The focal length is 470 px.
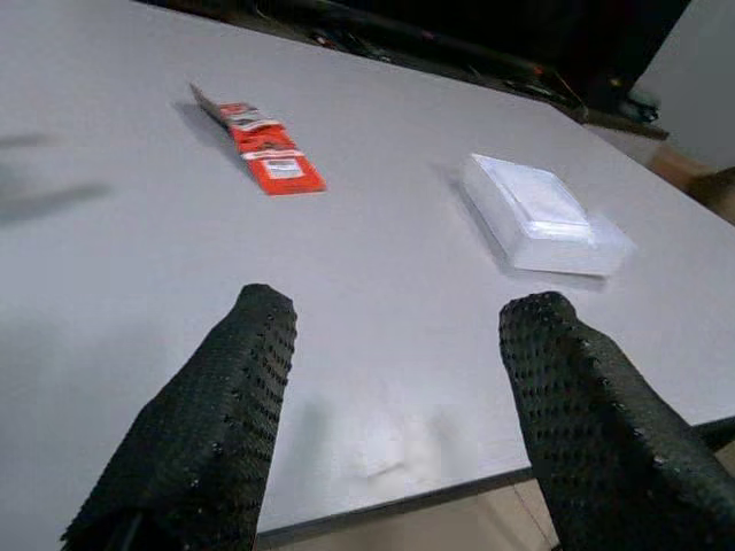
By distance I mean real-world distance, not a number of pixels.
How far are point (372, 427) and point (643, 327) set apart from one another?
239 millimetres

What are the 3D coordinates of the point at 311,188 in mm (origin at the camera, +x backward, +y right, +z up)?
(-349, -39, 61)

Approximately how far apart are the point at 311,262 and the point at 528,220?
6.88 inches

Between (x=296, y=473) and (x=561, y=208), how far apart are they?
0.318m

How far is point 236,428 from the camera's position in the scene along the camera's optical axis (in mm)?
63

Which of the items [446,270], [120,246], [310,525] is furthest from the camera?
[446,270]

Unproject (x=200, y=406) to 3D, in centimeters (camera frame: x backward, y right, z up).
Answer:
(-6.2, -2.2, -1.8)

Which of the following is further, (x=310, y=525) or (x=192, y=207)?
(x=192, y=207)

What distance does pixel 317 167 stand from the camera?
384 millimetres

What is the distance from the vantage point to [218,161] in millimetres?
345

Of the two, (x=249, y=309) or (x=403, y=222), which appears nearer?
(x=249, y=309)

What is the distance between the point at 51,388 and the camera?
0.168 meters

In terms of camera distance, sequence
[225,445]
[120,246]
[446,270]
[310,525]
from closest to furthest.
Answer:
[225,445]
[310,525]
[120,246]
[446,270]

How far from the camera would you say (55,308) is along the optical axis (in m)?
0.198

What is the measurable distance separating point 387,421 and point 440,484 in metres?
0.033

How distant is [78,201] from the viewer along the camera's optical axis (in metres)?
0.258

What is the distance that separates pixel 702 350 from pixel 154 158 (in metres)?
0.410

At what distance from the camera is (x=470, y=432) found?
0.696 feet

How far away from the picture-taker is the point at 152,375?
185mm

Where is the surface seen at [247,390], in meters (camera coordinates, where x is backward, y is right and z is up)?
(-0.069, -0.017, -0.018)

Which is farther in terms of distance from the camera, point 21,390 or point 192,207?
point 192,207

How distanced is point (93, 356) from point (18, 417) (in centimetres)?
3.2

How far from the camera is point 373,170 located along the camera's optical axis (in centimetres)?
41.1
